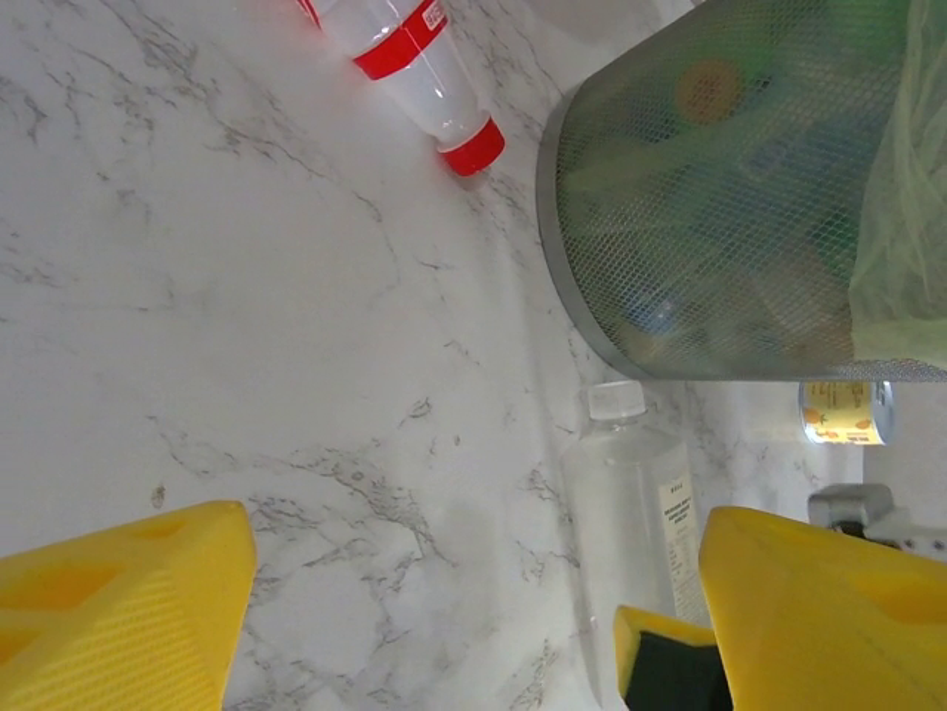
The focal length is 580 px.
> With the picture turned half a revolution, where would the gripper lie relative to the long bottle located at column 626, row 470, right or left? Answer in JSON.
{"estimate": "right"}
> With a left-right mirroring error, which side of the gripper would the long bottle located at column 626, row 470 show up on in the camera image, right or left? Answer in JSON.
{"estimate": "left"}
